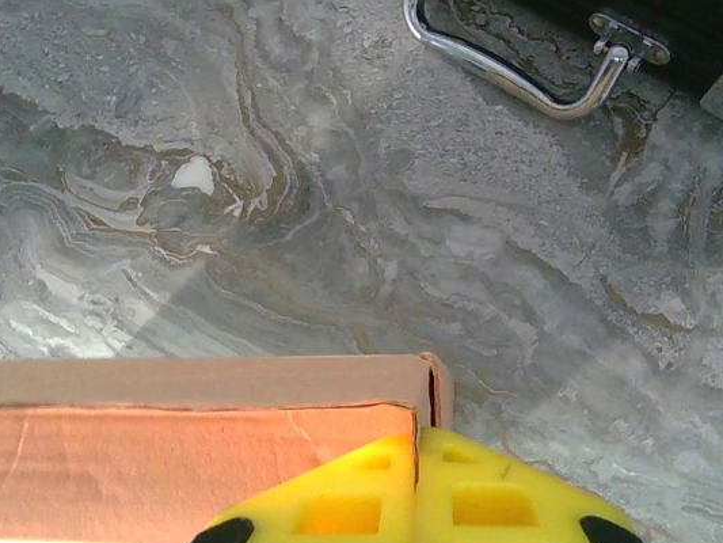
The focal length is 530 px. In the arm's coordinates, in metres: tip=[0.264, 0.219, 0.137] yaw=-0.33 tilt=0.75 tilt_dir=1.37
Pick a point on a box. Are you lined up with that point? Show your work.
Box: at (178, 456)
Going straight down, the gripper lands at: (452, 438)
Error right in the picture ≈ -0.052 m
Error up in the picture ≈ 0.000 m
Picture right, in the arm's axes = (cos(yaw), sin(yaw)) = (cos(-0.33), sin(-0.33)) = (0.946, -0.324)
Picture up, in the arm's axes = (-sin(yaw), cos(yaw)) = (0.324, 0.946)
Move = error right * picture right + error up * picture up = -0.052 * (0.946, -0.324) + 0.000 * (0.324, 0.946) = (-0.049, 0.017) m
Target = tip + move = (0.264, 0.219) + (-0.049, 0.017) = (0.215, 0.236) m
Distance to move = sqrt((-0.049)^2 + 0.017^2) = 0.052 m
Lined up (within 0.02 m)? 0.052 >= 0.02, so no
